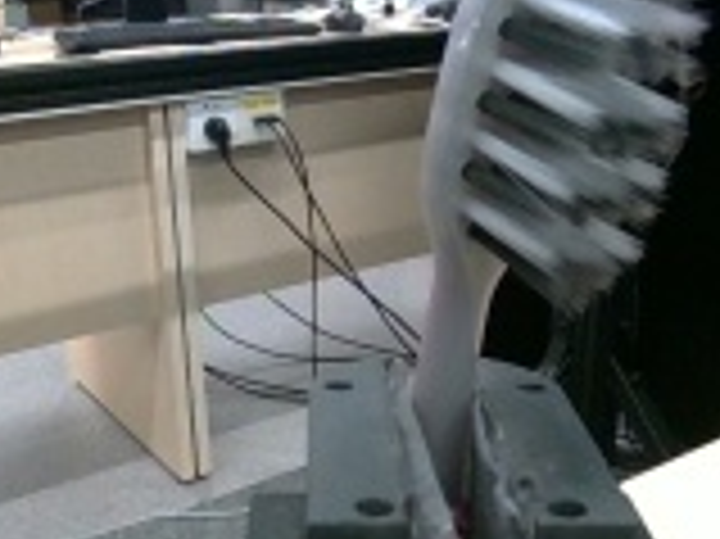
Looking through the camera, the point at column 473, row 437 is about 0.10 meters away.
The vector from the point at column 360, row 319 to the toothbrush at column 523, row 120 has a length of 1.94 meters.
Between the point at column 269, row 360 and the point at column 169, row 455, the distance is 0.39 meters.
In terms of distance to the camera, between the toothbrush at column 523, row 120 and the point at column 38, row 29 the larger belongs to the point at column 38, row 29.
